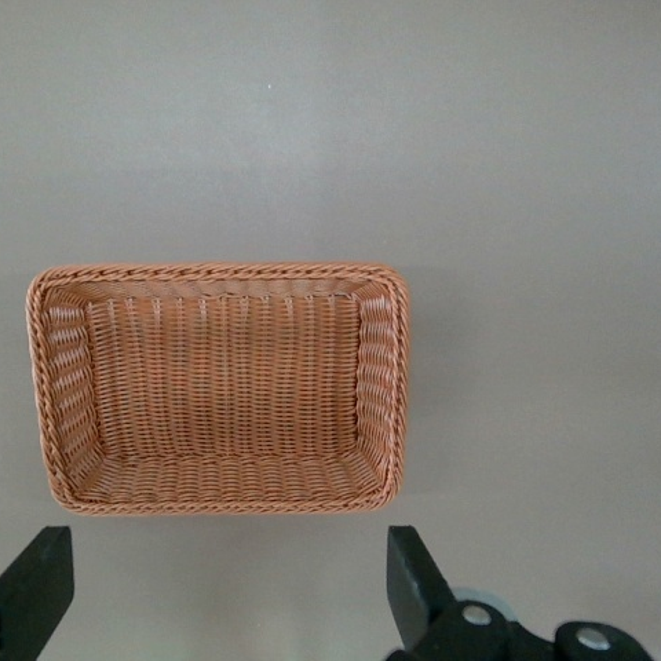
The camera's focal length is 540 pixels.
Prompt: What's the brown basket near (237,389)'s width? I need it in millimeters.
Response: 238 millimeters

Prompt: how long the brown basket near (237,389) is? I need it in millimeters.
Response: 339 millimeters

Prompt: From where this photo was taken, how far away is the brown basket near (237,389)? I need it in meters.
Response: 0.552 meters

